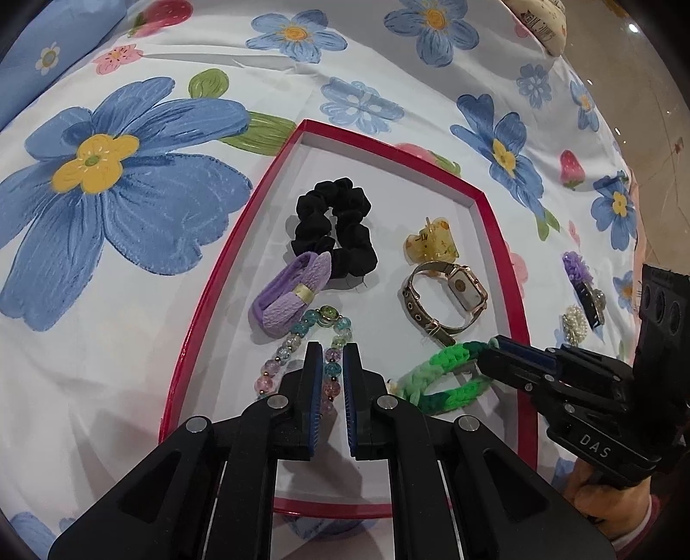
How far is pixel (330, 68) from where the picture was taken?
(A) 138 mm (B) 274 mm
B
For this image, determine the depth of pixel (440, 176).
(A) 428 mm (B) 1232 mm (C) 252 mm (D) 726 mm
C
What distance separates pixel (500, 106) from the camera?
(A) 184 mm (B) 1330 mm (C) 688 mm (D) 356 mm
D
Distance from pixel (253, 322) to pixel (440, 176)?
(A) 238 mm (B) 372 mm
A
